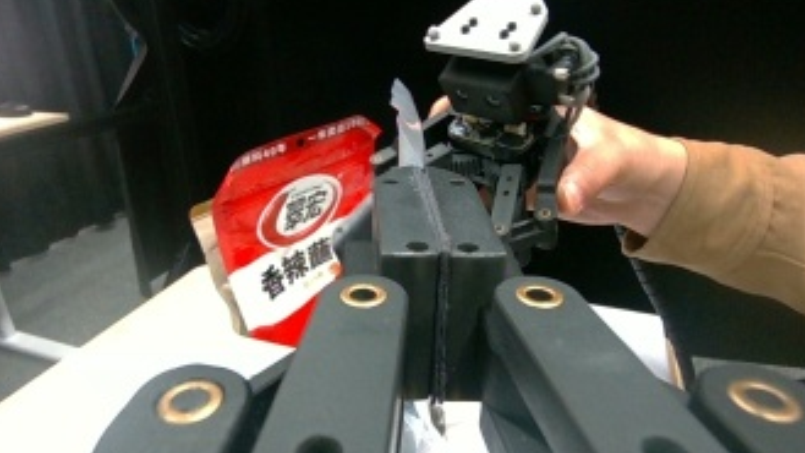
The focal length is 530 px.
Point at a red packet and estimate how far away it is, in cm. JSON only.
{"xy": [292, 194], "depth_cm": 43.2}
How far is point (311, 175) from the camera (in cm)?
43.8
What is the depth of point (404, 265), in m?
0.09
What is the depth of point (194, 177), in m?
1.46
